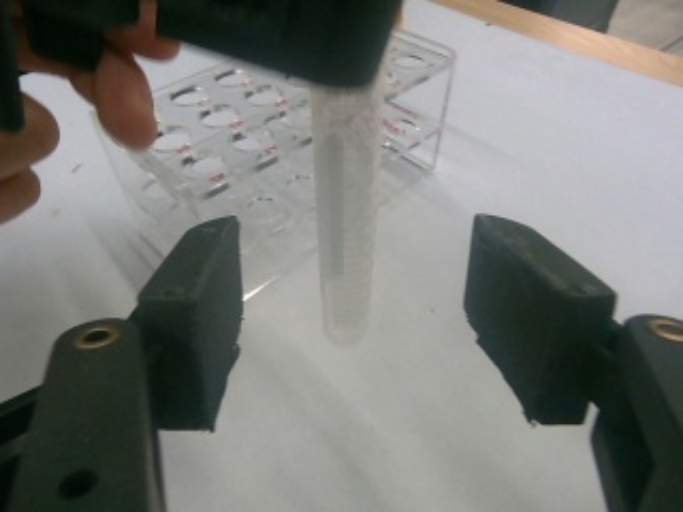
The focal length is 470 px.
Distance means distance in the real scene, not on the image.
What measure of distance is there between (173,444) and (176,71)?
302mm

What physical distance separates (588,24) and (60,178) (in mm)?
1893

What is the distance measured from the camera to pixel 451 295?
8.69 inches

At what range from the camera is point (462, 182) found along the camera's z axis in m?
0.276

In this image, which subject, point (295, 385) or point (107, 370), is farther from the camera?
point (295, 385)

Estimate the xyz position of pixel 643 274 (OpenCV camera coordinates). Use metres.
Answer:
(0.146, 0.009, 0.229)

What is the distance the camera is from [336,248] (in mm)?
122

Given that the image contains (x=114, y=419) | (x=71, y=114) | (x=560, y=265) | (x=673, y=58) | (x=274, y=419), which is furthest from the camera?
(x=673, y=58)

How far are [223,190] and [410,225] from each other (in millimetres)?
115

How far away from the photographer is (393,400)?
186mm

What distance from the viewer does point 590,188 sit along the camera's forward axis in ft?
0.891

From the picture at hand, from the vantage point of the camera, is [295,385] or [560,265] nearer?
[560,265]

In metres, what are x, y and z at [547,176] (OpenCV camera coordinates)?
(0.122, -0.047, 0.280)

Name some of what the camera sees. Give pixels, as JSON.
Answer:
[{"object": "clear plastic rack", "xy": [297, 137]}]

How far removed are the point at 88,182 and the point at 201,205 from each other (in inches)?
6.05

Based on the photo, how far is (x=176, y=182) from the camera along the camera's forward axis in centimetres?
16.9

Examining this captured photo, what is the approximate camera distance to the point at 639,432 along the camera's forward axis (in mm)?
65

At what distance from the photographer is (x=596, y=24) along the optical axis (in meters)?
1.709
